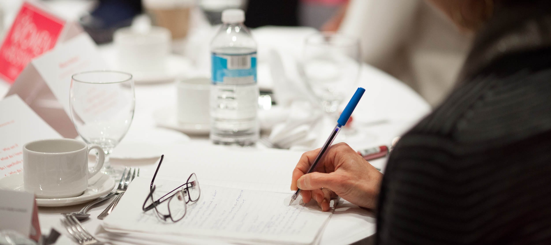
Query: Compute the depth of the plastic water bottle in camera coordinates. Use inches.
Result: 39 inches
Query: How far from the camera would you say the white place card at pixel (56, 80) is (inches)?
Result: 39 inches
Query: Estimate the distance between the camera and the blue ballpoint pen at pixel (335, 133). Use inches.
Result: 32 inches
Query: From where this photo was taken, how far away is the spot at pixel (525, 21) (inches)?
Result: 25 inches
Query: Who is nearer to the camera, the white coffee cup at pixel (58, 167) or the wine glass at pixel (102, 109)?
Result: The white coffee cup
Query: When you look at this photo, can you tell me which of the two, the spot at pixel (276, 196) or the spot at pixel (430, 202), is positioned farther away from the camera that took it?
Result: The spot at pixel (276, 196)
